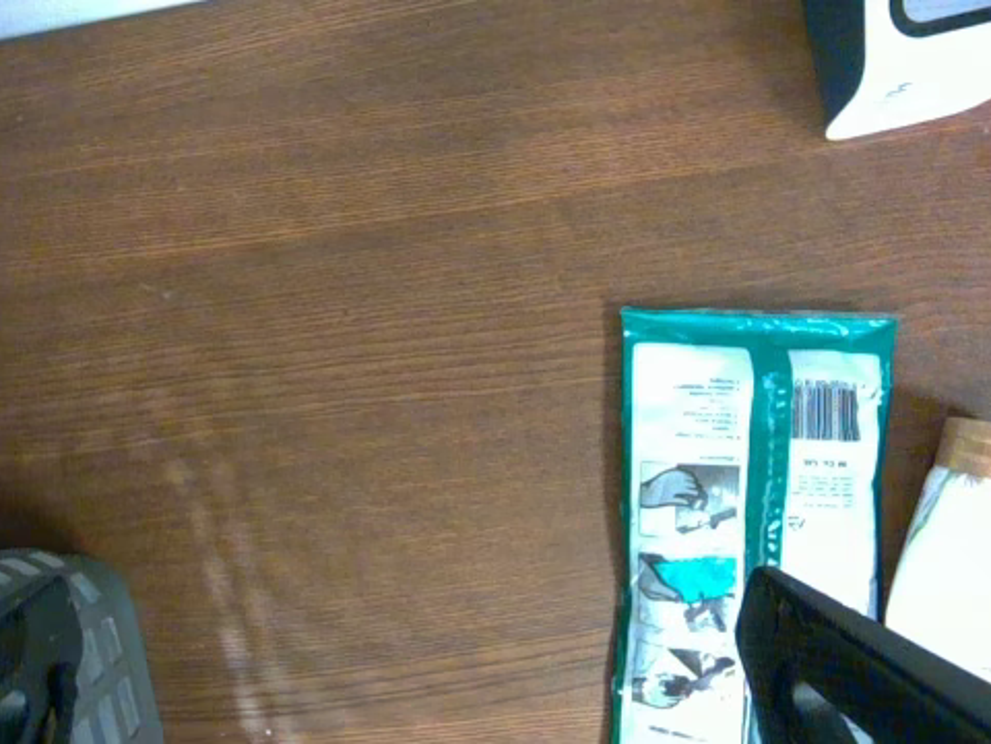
> Were the bottle at pixel (973,600) swapped with the green packet at pixel (756,389), would the bottle at pixel (973,600) move toward the left side of the frame?
Yes.
> If someone looks at this photo as it is, which side, right or left, should they search for the barcode at pixel (826,406)?
Right.
> If the image were mirrored left-to-right, which side would the bottle at pixel (973,600) be on relative to the green packet at pixel (756,389), left or right?
Left.
> Was the camera aimed too far right to have the barcode at pixel (826,406) centred?
No.
